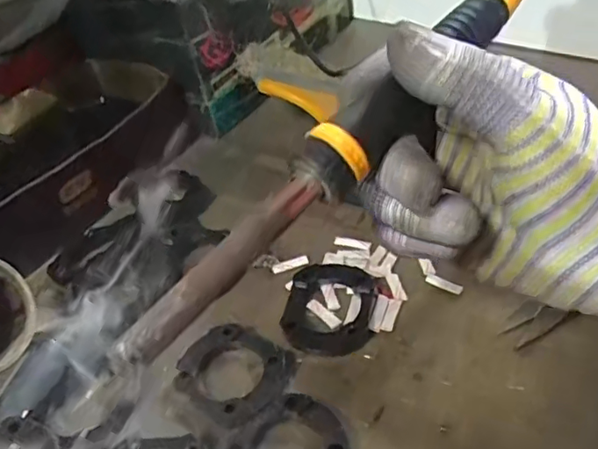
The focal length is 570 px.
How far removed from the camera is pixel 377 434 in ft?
0.918

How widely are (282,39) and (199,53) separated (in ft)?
0.325

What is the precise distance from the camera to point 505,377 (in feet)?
0.951

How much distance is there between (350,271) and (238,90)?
216 millimetres

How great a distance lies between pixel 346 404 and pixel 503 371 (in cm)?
8.3

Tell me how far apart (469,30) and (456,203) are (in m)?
0.080

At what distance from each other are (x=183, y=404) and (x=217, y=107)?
10.19 inches

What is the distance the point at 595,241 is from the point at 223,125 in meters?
0.351

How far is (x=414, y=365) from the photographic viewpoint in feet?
0.996

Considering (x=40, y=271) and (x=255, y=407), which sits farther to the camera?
(x=40, y=271)

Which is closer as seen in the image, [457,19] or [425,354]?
[457,19]

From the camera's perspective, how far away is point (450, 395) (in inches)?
11.29

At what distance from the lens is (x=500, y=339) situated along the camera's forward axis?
0.994 ft

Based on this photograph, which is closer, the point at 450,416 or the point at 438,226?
the point at 438,226

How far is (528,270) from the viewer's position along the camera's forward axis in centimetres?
21.5

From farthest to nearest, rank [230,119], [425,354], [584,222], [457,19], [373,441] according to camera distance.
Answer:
[230,119] → [425,354] → [373,441] → [457,19] → [584,222]

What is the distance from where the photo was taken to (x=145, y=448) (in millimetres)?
279

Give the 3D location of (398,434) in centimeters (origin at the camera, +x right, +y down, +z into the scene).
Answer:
(4.8, 10.2, 27.8)

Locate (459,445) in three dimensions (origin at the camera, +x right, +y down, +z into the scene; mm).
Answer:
(76, 104, 269)

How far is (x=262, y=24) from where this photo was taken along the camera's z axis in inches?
18.82

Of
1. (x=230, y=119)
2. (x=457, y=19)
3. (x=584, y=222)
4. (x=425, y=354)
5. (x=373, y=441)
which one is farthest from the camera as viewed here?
(x=230, y=119)

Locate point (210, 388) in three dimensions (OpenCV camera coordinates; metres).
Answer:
(-0.048, 0.089, 0.309)

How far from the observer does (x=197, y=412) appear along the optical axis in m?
0.296
